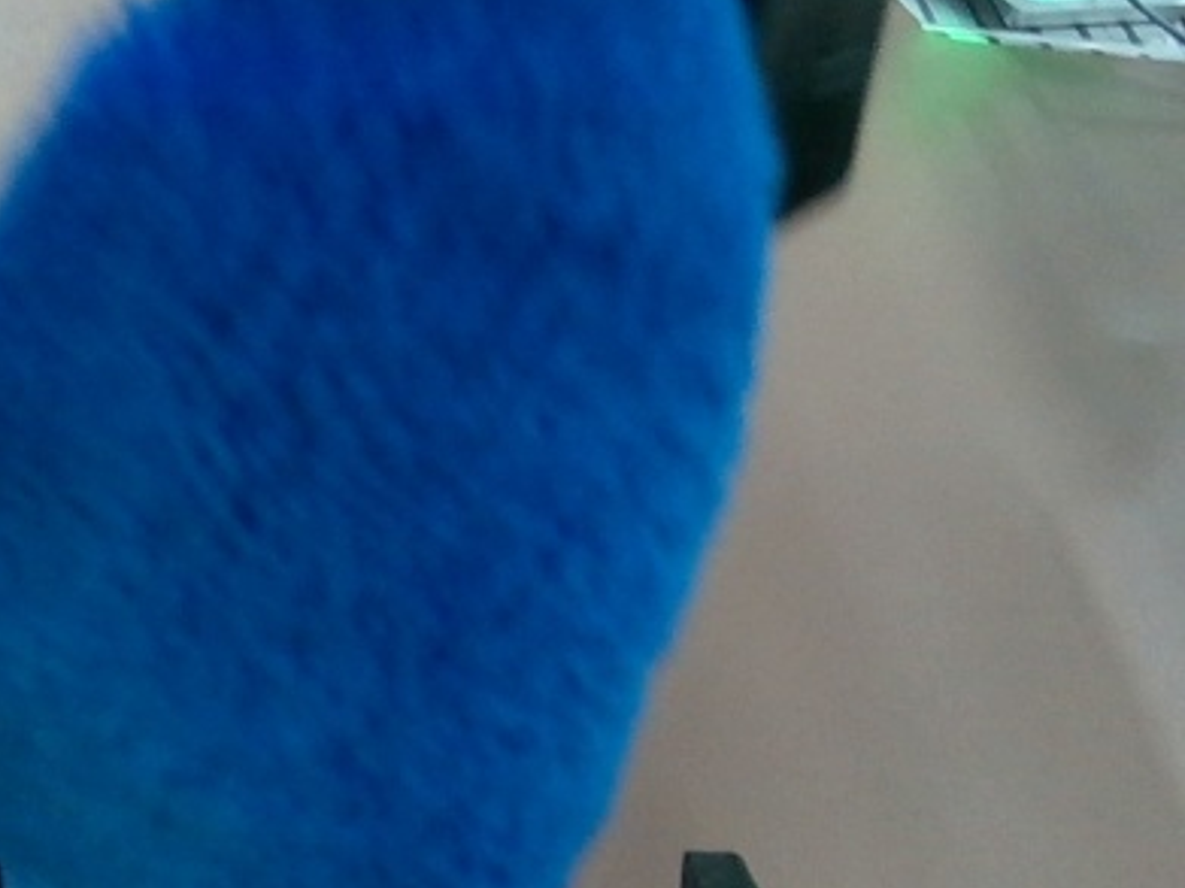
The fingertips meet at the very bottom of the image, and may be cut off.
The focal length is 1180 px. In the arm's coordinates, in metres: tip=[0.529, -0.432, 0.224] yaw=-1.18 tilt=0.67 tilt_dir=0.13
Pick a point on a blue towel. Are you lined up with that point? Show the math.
Blue towel: at (295, 459)
Where the gripper would land, going straight down: (347, 884)
Error right in the picture ≈ -0.015 m
Error up in the picture ≈ 0.034 m
Picture right, in the arm's axes = (cos(yaw), sin(yaw)) = (cos(-1.18), sin(-1.18)) = (0.381, -0.925)
Picture up, in the arm's axes = (-sin(yaw), cos(yaw)) = (0.925, 0.381)
Move = error right × picture right + error up × picture up = -0.015 × (0.381, -0.925) + 0.034 × (0.925, 0.381) = (0.026, 0.027) m
New position = tip + move = (0.529, -0.432) + (0.026, 0.027) = (0.555, -0.405) m
Length of the move = √(0.026² + 0.027²) = 0.037 m
Lined up (within 0.02 m)? 0.037 ≥ 0.02, so no
